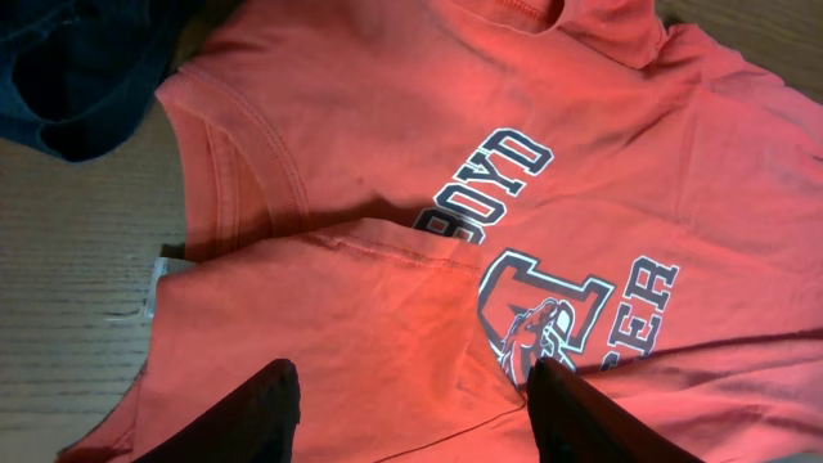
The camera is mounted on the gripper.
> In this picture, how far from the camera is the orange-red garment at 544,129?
26.0 cm
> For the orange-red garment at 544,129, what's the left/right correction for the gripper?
right: 8.2 cm
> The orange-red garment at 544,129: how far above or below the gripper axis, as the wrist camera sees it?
up: 1.5 cm
